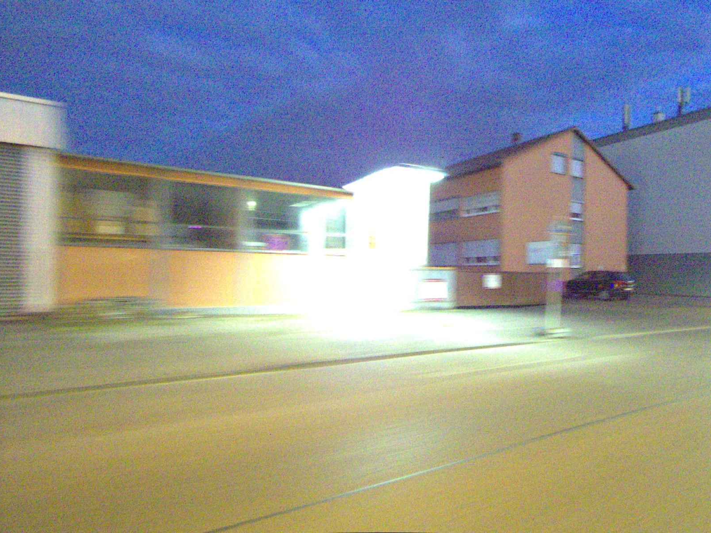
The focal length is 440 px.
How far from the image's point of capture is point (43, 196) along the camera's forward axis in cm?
1218

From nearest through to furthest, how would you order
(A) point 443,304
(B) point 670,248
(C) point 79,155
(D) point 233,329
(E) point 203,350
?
(E) point 203,350 < (D) point 233,329 < (C) point 79,155 < (A) point 443,304 < (B) point 670,248

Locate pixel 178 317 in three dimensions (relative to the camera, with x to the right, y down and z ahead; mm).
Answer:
(-5201, 1449, 13328)

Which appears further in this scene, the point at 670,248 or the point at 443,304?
the point at 670,248

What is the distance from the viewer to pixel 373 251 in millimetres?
14746

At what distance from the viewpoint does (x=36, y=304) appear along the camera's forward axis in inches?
476

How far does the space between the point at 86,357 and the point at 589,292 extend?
24.8m

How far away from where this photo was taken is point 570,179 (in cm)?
2806

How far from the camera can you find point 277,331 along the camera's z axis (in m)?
11.3

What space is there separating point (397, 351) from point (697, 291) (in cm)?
3201

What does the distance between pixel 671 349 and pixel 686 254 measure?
28809mm

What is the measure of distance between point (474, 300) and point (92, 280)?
1415cm

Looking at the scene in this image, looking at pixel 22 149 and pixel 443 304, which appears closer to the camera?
pixel 22 149

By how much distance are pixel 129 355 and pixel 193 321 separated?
4772 millimetres

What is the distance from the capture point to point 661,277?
107ft

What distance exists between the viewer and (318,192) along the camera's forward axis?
51.4ft

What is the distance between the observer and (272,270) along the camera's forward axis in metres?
15.0

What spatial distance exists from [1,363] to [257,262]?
7.82 meters

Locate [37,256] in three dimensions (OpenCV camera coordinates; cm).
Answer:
(-832, -24, 1213)

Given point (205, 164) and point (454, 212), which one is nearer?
point (205, 164)

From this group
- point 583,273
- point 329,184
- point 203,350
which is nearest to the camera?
point 203,350

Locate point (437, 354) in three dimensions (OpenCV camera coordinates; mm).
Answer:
(1673, 1711, 8743)

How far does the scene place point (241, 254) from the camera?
1452cm
